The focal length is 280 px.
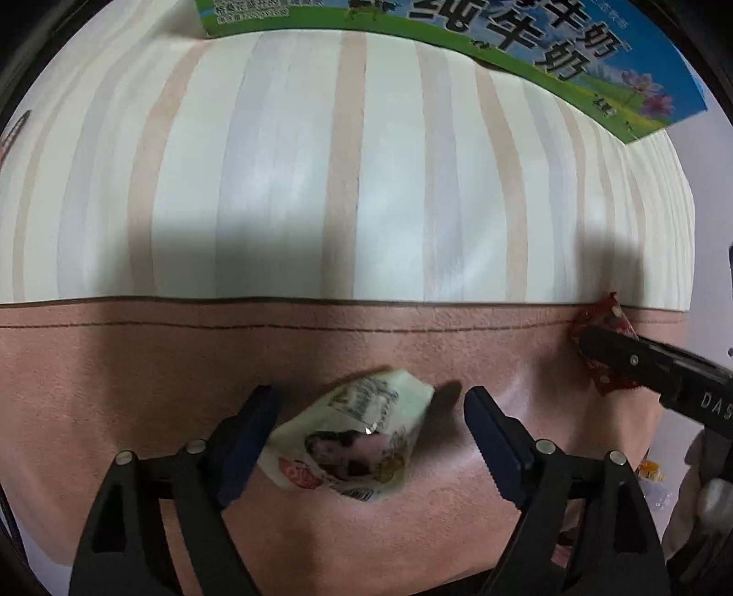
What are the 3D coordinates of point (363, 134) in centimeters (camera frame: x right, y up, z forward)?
(-0.1, 6.8, 9.3)

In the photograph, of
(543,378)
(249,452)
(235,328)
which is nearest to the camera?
(249,452)

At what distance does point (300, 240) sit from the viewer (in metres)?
0.095

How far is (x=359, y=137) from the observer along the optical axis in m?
0.093

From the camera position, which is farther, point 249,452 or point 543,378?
point 543,378

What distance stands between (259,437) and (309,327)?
0.042 meters

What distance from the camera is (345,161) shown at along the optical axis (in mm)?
93

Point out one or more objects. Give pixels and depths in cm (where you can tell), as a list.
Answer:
- striped bedcover [366, 160]: 9.4 cm
- red packet [608, 381]
- white snack packet [352, 440]: 8.6 cm

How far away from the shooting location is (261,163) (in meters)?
0.088

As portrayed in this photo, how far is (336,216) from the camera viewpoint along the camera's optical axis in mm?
96

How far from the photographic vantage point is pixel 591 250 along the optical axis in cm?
11.3

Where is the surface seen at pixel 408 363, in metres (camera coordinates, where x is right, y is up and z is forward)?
(0.016, -0.020, 0.105)

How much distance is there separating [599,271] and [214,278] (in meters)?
0.185

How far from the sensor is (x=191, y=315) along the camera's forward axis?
90 mm

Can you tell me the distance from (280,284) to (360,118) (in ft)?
0.235

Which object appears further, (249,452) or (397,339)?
(397,339)

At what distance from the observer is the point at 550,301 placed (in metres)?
0.114

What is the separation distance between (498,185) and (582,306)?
79 mm
